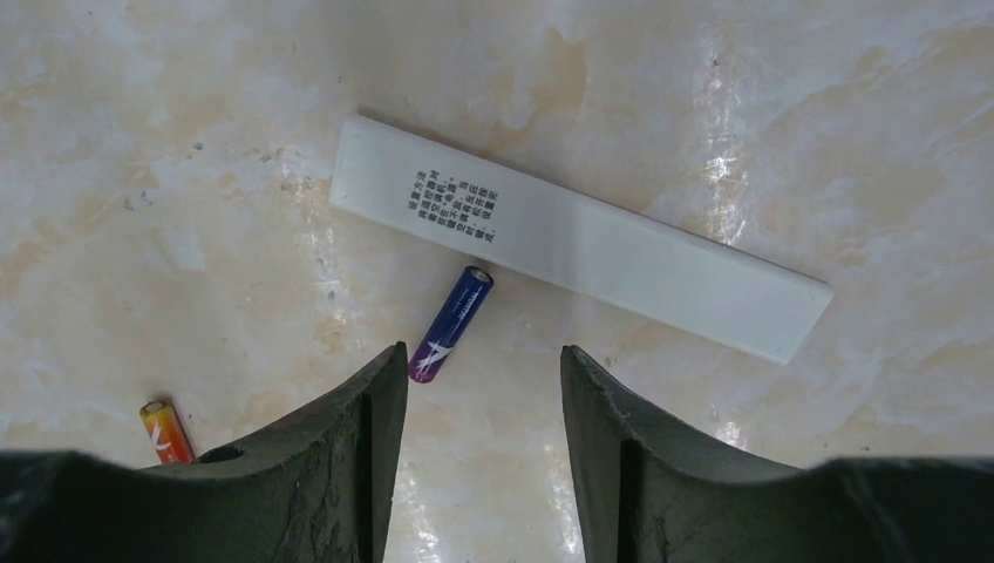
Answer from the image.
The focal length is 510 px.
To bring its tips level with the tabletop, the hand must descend 2.1 cm.
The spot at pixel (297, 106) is 0.0 cm above the tabletop.
